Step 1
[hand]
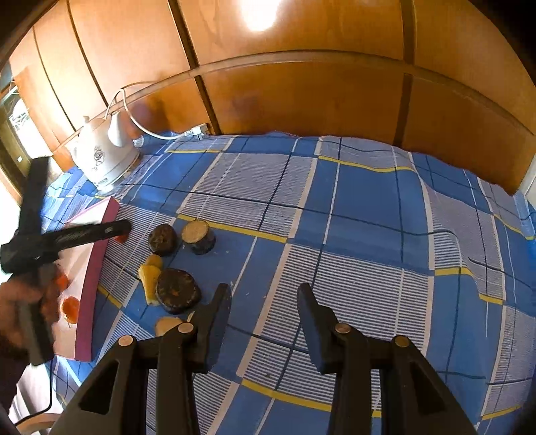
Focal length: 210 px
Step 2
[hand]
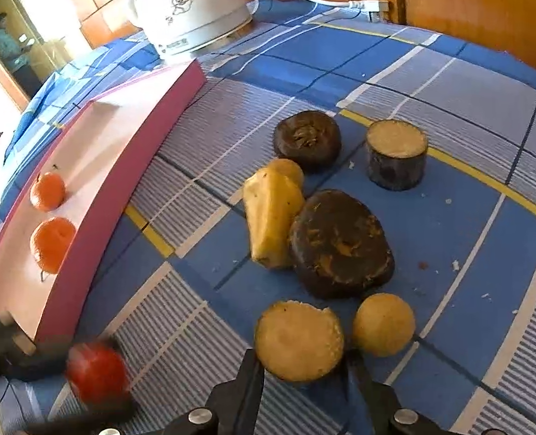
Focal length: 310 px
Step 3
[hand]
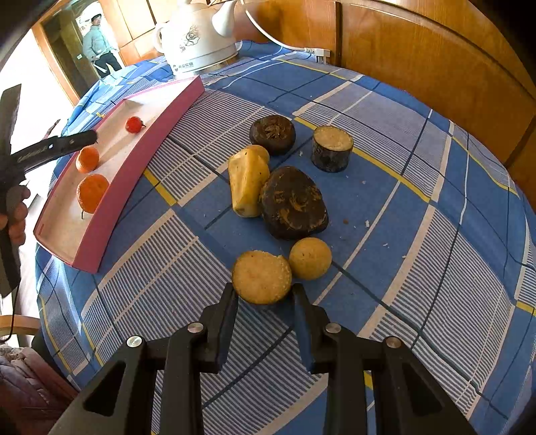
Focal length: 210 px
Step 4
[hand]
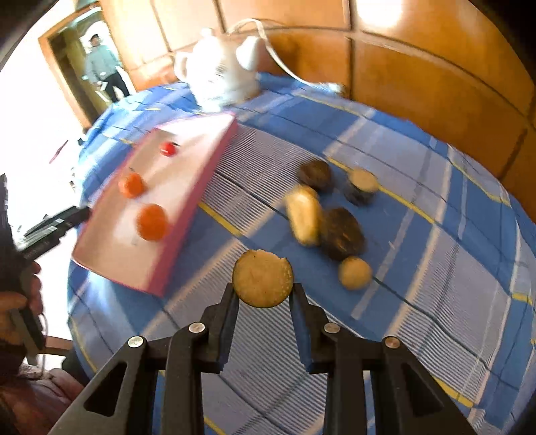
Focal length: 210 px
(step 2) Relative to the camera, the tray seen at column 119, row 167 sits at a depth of twenty-one centimetres.
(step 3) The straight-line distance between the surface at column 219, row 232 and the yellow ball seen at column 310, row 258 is seven centimetres.
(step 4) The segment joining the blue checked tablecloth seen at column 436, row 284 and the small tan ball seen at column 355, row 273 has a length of ten centimetres.
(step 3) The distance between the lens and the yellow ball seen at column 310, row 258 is twelve centimetres.
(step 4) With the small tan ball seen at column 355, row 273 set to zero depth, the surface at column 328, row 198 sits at seven centimetres.
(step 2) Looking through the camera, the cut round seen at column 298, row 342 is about ten centimetres away.
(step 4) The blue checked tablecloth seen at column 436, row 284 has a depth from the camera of fifteen centimetres.
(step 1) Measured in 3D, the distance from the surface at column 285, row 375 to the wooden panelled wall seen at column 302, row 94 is forty centimetres.
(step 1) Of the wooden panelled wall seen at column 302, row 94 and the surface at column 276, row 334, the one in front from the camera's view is the surface at column 276, row 334.
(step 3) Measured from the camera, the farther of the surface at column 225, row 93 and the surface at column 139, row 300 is the surface at column 225, row 93.
